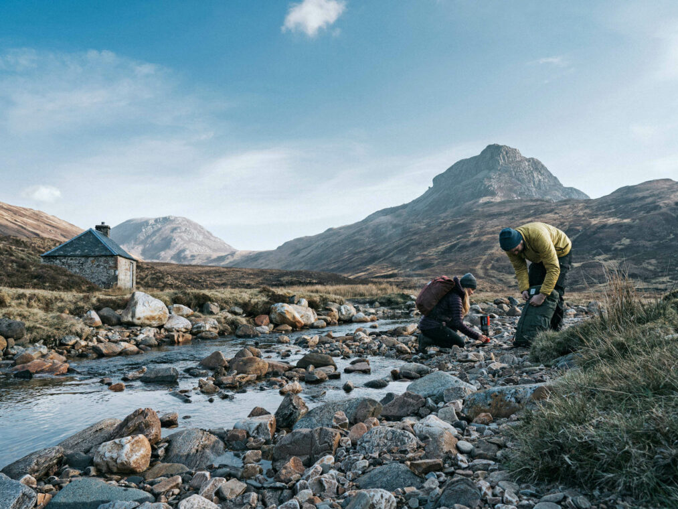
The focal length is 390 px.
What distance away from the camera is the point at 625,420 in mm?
2743

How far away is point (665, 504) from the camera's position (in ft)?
7.31

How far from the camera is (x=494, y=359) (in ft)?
27.1

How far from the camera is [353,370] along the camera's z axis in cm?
929

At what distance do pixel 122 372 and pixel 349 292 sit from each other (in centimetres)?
2853

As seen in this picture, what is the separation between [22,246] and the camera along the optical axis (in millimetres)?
31219

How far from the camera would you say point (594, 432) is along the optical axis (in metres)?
2.75

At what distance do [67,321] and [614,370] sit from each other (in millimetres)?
16817

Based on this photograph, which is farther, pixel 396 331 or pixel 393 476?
pixel 396 331

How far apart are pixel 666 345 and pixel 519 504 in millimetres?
2788

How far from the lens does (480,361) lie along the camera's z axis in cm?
806

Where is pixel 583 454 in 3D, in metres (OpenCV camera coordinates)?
(1.71, 1.40, 2.78)

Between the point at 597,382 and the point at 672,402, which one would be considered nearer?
the point at 672,402

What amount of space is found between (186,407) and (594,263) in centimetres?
6815

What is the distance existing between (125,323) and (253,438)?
14.1 metres

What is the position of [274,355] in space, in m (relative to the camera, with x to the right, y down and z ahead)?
(-1.99, 3.13, 12.16)

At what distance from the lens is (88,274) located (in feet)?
96.6

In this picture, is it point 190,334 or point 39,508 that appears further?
point 190,334

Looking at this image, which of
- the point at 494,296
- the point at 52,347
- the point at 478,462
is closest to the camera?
the point at 478,462

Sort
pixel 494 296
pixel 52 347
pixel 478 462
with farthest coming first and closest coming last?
pixel 494 296, pixel 52 347, pixel 478 462

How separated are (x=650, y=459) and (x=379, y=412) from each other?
11.3 ft

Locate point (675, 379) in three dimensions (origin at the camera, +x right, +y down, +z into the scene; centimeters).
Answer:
(253, 94, 300)

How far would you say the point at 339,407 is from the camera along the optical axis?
5.56m
